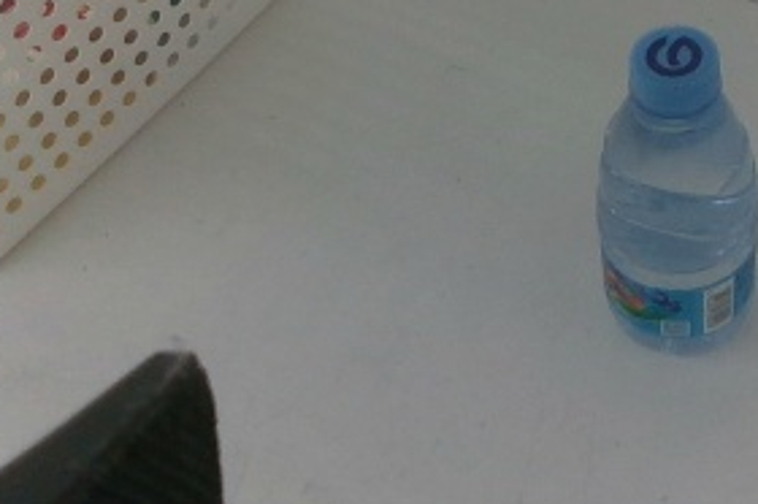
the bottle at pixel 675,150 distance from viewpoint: 43.2 centimetres
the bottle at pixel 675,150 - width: 5.9 centimetres
